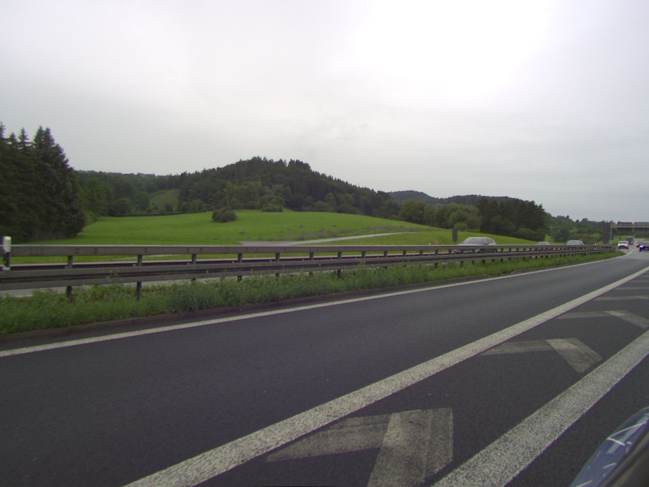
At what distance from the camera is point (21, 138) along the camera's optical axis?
5342 cm

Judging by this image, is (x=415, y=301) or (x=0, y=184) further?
(x=0, y=184)

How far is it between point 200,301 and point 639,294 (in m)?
12.3

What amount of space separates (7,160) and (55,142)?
1448cm

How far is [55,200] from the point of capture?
2219 inches

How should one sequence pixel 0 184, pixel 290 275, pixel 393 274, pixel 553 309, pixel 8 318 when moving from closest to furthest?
pixel 8 318 < pixel 553 309 < pixel 290 275 < pixel 393 274 < pixel 0 184

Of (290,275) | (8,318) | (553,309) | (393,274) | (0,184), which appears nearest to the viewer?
(8,318)

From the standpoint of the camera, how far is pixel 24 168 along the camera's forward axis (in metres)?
52.1

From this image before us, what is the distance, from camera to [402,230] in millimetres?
67459

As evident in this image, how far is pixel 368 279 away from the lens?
487 inches

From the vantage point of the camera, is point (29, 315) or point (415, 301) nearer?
point (29, 315)

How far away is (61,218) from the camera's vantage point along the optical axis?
57947 millimetres

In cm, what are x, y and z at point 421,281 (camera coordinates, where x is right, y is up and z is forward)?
(336, -129, 1435)

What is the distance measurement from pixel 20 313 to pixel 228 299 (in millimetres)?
3727

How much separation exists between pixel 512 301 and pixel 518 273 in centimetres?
1000

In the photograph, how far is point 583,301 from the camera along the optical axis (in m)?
10.6

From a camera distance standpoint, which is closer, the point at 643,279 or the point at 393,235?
the point at 643,279

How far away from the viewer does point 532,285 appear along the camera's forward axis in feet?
46.2

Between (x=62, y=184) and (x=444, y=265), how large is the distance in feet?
206

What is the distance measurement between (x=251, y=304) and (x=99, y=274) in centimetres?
316

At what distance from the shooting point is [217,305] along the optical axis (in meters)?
8.38

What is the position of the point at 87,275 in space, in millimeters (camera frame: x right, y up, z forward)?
(-4532, -588, 7414)

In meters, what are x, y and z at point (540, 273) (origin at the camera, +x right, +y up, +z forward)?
(10.09, -1.33, 19.70)
